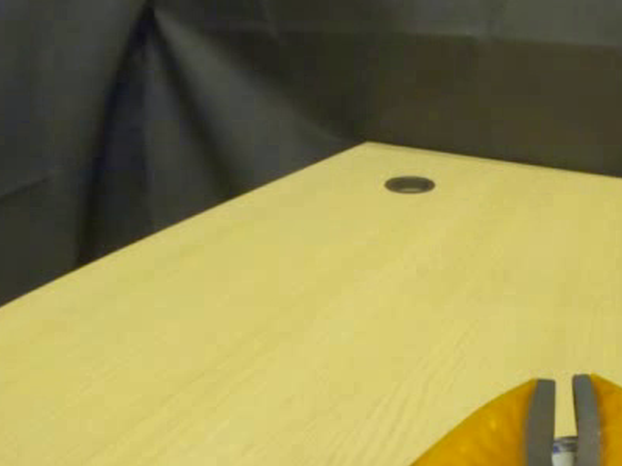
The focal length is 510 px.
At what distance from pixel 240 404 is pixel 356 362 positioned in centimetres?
7.9

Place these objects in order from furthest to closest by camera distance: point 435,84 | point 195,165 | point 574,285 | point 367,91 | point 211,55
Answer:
point 195,165 → point 211,55 → point 367,91 → point 435,84 → point 574,285

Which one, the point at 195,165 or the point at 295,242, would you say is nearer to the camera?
the point at 295,242

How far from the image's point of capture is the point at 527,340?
290 mm

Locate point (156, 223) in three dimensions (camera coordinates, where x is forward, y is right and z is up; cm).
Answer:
(98.0, -32.2, 1.0)

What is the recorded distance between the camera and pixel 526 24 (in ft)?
1.72

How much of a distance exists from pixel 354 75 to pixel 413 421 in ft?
1.93

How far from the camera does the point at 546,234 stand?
432mm

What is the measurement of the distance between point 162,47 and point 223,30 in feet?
0.45

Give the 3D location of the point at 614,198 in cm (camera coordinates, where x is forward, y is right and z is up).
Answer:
(49.4, 35.0, 4.1)

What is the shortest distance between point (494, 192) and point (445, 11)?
283mm

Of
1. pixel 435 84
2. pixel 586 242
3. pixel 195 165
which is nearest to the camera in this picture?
pixel 586 242

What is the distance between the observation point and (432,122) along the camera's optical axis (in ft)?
2.22

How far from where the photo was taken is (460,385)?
10.38 inches

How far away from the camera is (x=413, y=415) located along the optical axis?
24.8 centimetres

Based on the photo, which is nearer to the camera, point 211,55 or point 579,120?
point 579,120

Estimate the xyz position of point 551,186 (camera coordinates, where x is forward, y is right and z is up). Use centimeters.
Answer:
(54.9, 29.2, 6.3)

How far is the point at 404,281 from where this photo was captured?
0.38m

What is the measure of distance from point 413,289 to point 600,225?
231 millimetres

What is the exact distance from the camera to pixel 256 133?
32.21 inches

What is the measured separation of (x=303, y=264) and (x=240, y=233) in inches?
3.73

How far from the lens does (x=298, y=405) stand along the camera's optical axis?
0.874 feet

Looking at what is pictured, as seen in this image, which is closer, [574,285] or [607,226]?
[574,285]
